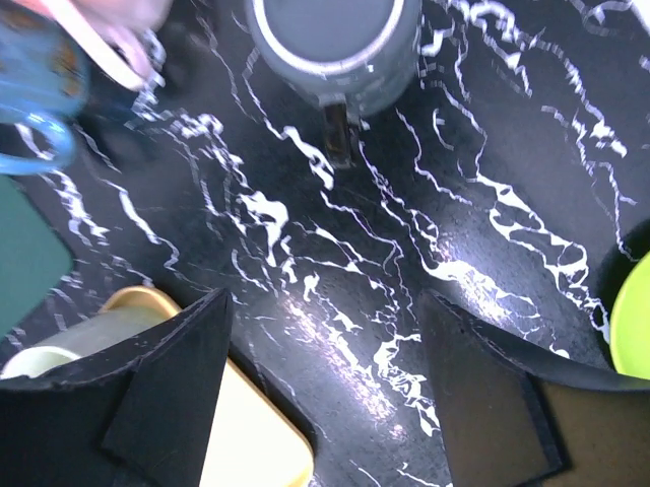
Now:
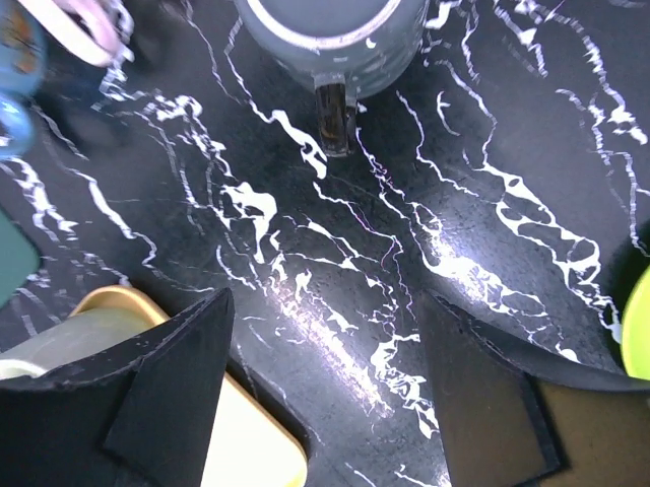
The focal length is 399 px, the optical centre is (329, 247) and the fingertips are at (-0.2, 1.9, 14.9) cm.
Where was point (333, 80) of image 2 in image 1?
[335, 99]
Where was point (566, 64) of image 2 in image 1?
[549, 85]
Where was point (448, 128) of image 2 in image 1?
[443, 142]
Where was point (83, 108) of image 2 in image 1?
[118, 126]
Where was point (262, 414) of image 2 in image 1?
[272, 410]
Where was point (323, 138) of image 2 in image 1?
[328, 151]
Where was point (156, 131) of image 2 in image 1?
[181, 146]
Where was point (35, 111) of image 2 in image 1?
[76, 129]
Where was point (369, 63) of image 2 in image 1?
[368, 85]
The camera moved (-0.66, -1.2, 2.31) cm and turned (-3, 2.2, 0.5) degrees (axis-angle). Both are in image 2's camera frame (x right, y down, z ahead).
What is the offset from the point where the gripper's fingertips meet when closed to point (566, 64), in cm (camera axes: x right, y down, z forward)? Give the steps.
Match in image 1: (549, 85)
Lens distortion: small
Corrected for the turn = (549, 85) rotated by (3, -2.2, -0.5) degrees = (533, 62)
Parallax in x = 533 - 566 = -33 px
Pixels from centre = 533 - 329 = 204 px
Depth = (focal length × move right - pixels from centre × move ahead) / parallax = (399 × (-0.66) - 204 × 2.31) / (-33) = (-263.34 - 471.24) / (-33) = -734.58 / (-33) = 22.3 cm
Right of the camera ≈ 13.5 cm
Down from the camera ≈ -10.4 cm
From the fingertips = (right, down, depth) - fingertips = (13.5, -10.4, 22.3) - (-0.2, 1.9, 14.9) = (13.7, -12.3, 7.4) cm
Between the fingers? no
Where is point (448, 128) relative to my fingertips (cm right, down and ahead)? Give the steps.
Match in image 1: (443, 142)
Lens distortion: small
Corrected for the turn = (443, 142) rotated by (3, -2.2, -0.5) degrees = (427, 120)
Parallax in x = 427 - 448 = -21 px
Pixels from centre = 427 - 329 = 98 px
Depth = (focal length × move right - pixels from centre × move ahead) / parallax = (399 × (-0.66) - 98 × 2.31) / (-21) = (-263.34 - 226.38) / (-21) = -489.72 / (-21) = 23.3 cm
Right of the camera = (x - centre x) × depth / focal length = (448 - 329) × 23.3 / 399 = 6.9 cm
Down from the camera = (y - centre y) × depth / focal length = (128 - 247) × 23.3 / 399 = -6.9 cm
From the fingertips = (right, down, depth) - fingertips = (6.9, -6.9, 23.3) - (-0.2, 1.9, 14.9) = (7.1, -8.8, 8.4) cm
Between the fingers? no
